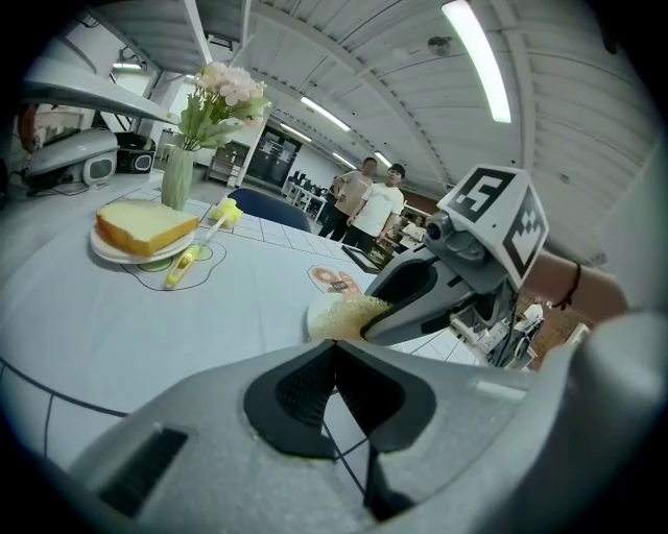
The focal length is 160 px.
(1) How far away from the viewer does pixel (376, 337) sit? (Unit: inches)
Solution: Looks like 5.2 in.
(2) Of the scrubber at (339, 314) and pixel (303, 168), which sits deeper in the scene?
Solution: Pixel (303, 168) is further away.
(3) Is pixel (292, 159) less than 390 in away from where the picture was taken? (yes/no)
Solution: Yes
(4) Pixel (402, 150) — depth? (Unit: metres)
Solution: Estimated at 3.234 m.
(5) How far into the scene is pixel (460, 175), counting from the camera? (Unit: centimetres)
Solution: Roughly 273.4 cm.
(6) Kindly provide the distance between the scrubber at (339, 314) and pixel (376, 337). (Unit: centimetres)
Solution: Looks like 3.9 cm.
